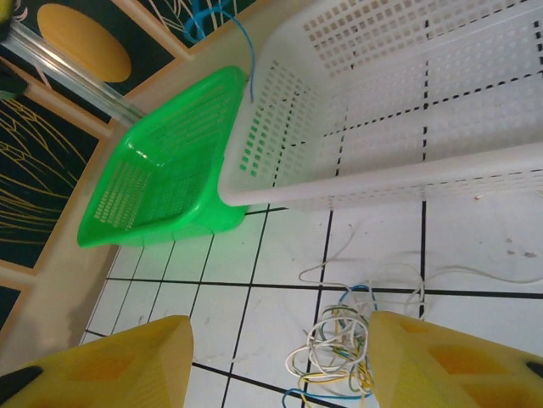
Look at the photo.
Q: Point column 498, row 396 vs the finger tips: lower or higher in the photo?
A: lower
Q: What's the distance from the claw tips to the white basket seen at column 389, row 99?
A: approximately 14.3 in
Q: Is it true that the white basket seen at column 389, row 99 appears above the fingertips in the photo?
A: yes
